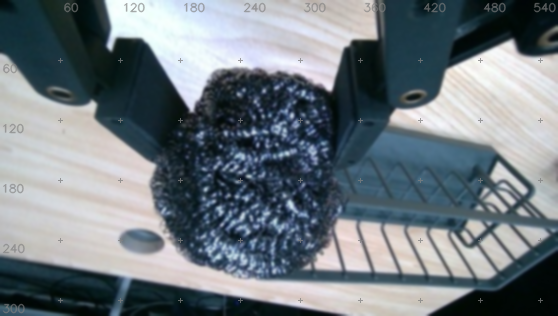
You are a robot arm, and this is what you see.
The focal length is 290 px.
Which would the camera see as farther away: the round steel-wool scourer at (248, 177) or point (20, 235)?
point (20, 235)
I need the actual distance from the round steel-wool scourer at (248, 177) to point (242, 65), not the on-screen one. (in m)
roughly 0.159 m
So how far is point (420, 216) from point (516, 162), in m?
roughly 0.131 m
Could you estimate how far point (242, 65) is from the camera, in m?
roughly 0.212 m
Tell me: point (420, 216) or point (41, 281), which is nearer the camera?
point (420, 216)
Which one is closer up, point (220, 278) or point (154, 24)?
point (154, 24)
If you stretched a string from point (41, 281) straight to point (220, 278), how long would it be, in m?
roughly 1.525 m
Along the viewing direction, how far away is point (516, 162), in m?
roughly 0.311 m
